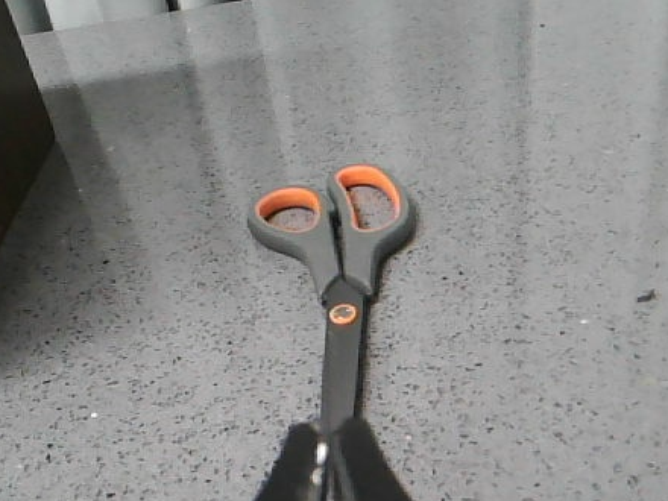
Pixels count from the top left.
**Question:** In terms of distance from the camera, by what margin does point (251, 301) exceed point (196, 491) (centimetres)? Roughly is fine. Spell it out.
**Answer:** Eight centimetres

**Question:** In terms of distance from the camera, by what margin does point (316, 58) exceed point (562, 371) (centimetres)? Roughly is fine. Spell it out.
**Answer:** Thirty centimetres

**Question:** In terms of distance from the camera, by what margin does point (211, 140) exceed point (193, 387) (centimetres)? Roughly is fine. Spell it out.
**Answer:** Nineteen centimetres

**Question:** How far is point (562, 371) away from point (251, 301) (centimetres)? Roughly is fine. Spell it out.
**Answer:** Thirteen centimetres

